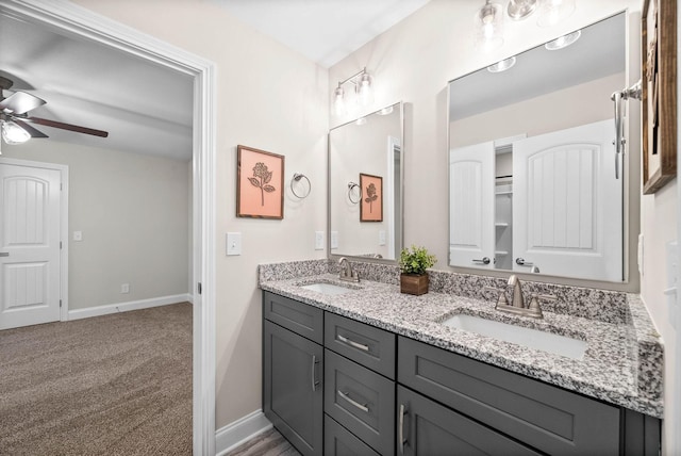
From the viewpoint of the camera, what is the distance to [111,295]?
414cm

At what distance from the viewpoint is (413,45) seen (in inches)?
66.1

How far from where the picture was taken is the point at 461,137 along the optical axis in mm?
1471

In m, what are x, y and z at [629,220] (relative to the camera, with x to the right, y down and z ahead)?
(1.04, -0.03, 1.04)

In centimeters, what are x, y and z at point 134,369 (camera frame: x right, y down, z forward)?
(-178, 122, 251)

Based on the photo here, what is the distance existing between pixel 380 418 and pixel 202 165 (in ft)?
4.69

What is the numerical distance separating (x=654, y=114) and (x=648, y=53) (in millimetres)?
321

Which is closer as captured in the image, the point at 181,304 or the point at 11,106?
the point at 11,106

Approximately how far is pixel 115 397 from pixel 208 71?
2297mm

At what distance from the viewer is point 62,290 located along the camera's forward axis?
376 centimetres

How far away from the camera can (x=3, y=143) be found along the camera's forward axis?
3.23 m

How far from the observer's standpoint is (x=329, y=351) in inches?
51.5

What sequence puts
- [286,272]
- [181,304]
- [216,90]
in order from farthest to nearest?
[181,304], [286,272], [216,90]

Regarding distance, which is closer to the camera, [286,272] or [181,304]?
[286,272]

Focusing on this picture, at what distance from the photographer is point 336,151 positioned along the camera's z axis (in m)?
2.11

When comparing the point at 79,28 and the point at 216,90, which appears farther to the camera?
the point at 216,90

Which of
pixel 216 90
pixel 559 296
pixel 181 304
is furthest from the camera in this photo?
pixel 181 304

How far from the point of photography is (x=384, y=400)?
3.48 feet

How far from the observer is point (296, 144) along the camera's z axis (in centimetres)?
199

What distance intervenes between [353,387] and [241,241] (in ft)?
3.25

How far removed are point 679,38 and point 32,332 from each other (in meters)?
5.18

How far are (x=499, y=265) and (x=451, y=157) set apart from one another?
586 mm

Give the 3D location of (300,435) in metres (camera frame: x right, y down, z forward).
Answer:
(-0.20, 1.04, 1.46)
